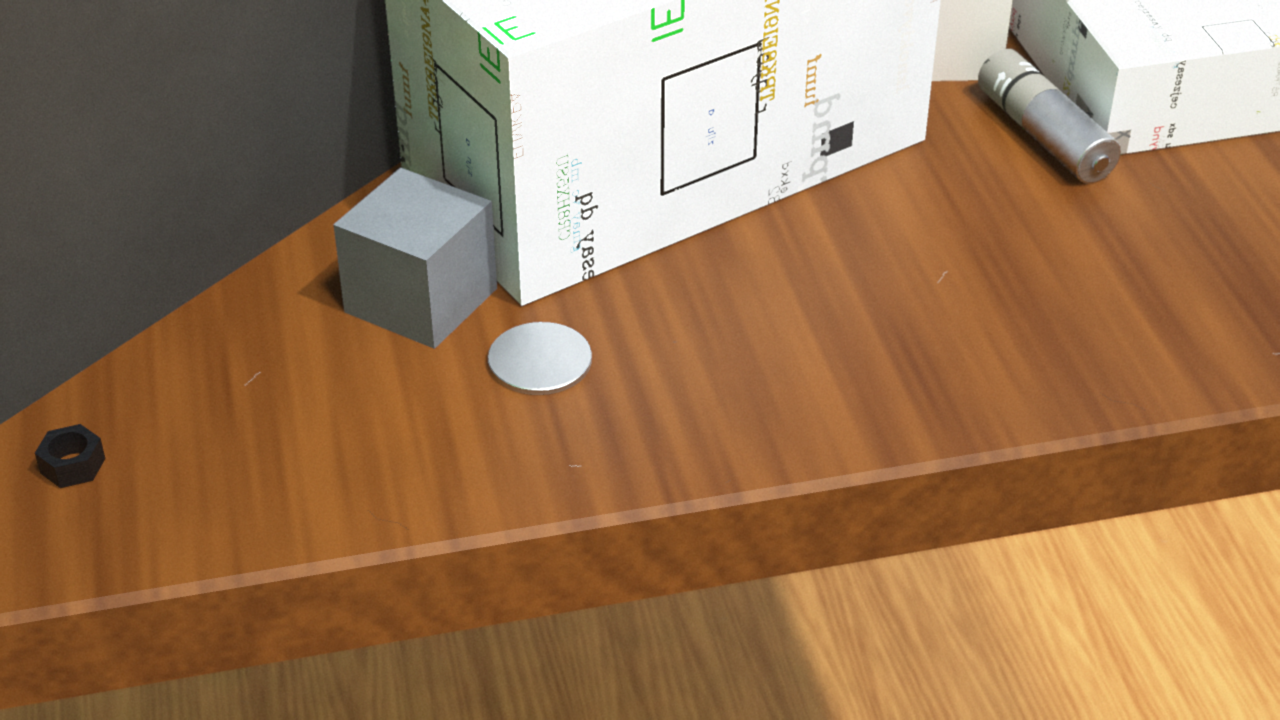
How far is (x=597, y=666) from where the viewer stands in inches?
48.41

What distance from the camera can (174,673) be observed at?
17.41 inches

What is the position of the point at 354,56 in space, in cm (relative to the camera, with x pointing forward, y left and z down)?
(51.2, 7.4, -7.8)

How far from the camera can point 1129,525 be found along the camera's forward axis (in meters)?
1.321

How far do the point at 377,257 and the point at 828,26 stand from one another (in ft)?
0.425

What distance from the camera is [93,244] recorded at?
0.466 meters

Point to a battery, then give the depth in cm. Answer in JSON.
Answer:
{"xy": [1049, 116], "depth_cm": 54.1}

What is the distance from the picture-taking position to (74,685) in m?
0.437

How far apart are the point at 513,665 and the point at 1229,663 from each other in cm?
44.5

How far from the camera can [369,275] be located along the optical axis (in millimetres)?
483

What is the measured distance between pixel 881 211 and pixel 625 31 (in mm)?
100

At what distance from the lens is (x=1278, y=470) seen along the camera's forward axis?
484 millimetres

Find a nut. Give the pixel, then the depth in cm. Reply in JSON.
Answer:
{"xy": [66, 446], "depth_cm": 45.6}

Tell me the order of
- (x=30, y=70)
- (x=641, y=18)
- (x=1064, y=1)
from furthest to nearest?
(x=1064, y=1)
(x=641, y=18)
(x=30, y=70)

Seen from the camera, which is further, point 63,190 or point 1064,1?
point 1064,1

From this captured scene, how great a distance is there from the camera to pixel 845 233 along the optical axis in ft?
1.710

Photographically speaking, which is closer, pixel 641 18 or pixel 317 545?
pixel 317 545

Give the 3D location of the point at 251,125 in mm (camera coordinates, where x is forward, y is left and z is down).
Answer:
(492, 96, -58)

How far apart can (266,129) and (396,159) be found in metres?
0.054
